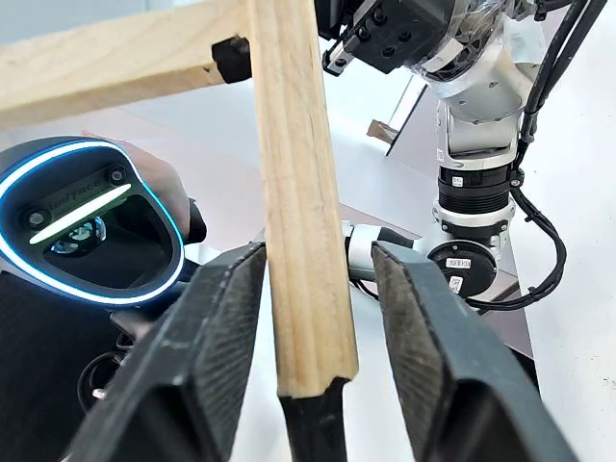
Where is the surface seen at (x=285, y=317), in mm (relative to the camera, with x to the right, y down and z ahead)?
(-8, 22, 85)

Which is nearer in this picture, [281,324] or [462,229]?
[281,324]

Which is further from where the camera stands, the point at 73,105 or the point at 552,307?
the point at 552,307

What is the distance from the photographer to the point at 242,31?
0.11 m

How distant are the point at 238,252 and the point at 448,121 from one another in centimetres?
24.2

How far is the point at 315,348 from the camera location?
0.08m

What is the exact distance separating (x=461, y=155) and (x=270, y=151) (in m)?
0.23

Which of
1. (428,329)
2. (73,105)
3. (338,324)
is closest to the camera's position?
(428,329)

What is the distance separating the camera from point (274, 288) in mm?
87

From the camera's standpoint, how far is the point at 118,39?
11.5 centimetres

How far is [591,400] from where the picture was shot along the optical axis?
0.23 metres

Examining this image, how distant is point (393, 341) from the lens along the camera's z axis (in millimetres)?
78

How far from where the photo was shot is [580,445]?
22.4 cm

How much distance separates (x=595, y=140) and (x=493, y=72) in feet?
1.00

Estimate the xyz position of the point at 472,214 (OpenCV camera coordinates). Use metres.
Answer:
(0.151, -0.025, 0.281)

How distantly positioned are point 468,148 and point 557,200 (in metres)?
0.25

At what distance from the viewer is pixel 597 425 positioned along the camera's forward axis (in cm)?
22.0
